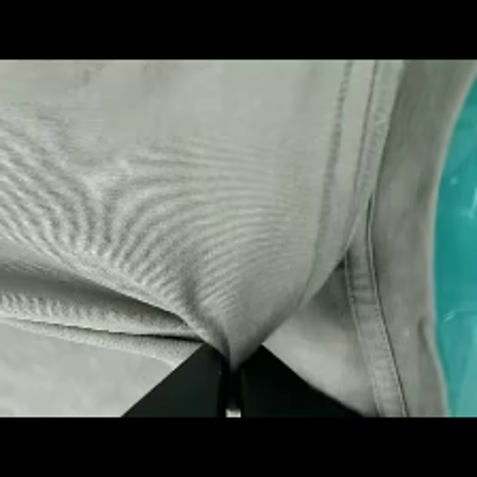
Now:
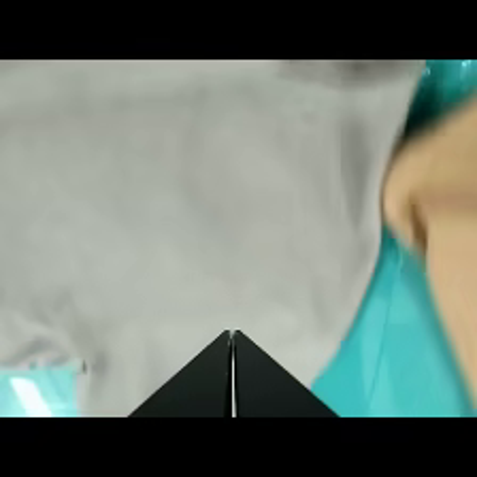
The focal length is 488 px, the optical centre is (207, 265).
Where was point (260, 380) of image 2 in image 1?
on the gripper
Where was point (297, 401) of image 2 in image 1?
on the gripper
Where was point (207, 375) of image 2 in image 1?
on the gripper
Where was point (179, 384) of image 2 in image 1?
on the gripper
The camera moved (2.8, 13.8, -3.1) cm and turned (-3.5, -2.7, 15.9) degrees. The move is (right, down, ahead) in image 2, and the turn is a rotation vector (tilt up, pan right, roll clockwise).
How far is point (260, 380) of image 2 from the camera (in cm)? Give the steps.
Same point in image 1: it moves with the camera, so can't triangulate
Estimated depth ≈ 14.9 cm
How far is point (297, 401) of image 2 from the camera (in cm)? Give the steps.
Same point in image 1: it moves with the camera, so can't triangulate
Estimated depth ≈ 13.5 cm
